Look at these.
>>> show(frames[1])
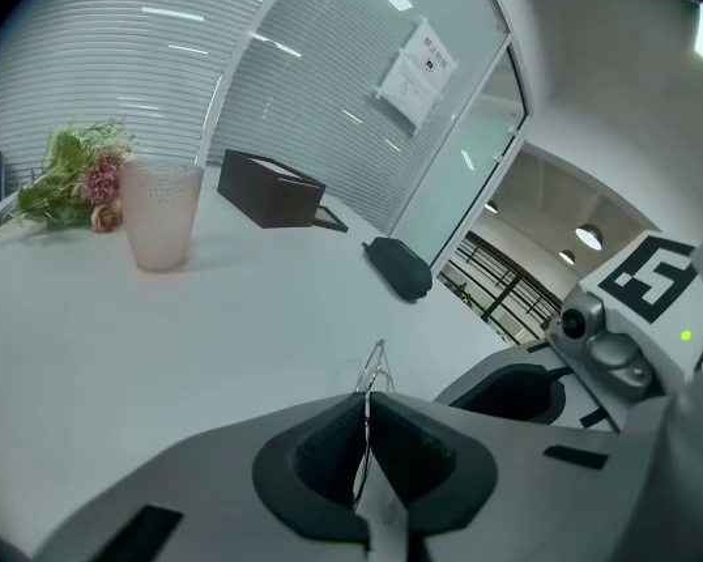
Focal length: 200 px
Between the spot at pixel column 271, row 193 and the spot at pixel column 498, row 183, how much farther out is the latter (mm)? 1329 millimeters
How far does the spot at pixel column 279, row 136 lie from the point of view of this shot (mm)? 636 millimeters
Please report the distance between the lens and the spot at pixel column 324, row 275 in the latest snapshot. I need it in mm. 287 millimeters
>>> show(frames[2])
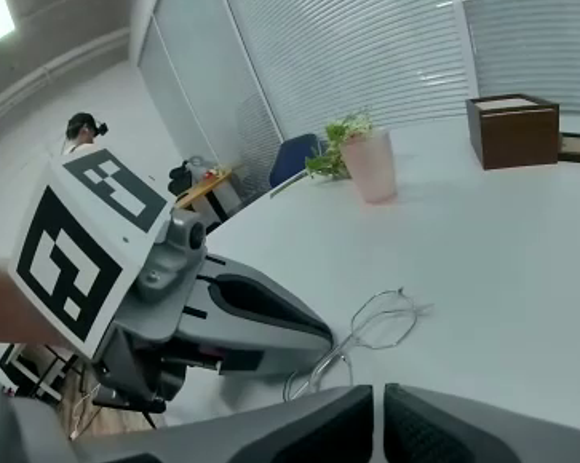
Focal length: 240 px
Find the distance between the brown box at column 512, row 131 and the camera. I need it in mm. 249 millimeters
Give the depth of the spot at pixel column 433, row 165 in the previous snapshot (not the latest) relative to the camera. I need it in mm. 1103 millimeters
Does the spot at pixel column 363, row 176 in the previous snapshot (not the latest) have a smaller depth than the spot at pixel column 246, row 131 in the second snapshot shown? yes
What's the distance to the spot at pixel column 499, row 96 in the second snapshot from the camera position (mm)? 355 millimeters
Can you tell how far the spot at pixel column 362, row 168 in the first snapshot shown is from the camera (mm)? 904 millimeters
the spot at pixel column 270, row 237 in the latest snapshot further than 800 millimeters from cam no
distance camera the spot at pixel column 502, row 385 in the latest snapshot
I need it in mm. 83 millimeters
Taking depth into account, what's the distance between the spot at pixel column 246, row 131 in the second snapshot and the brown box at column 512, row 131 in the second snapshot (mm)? 1726 millimeters
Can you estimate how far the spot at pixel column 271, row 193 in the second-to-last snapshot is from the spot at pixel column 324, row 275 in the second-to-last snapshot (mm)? 164 millimeters
